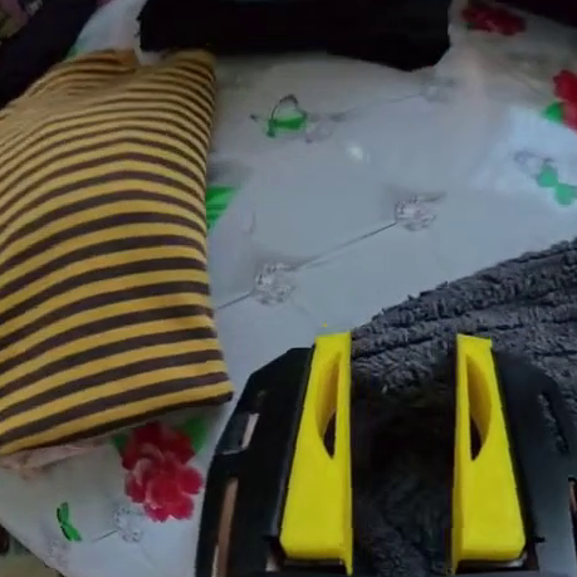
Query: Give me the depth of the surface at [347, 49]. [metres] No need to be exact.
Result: 0.34m.
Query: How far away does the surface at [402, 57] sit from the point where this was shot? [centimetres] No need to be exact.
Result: 32cm.
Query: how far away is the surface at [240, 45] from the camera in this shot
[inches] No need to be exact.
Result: 15in.
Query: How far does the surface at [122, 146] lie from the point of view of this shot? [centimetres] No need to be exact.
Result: 25cm.
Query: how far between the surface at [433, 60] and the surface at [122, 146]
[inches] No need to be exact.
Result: 12in.
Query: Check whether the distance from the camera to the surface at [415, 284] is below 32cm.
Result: Yep.
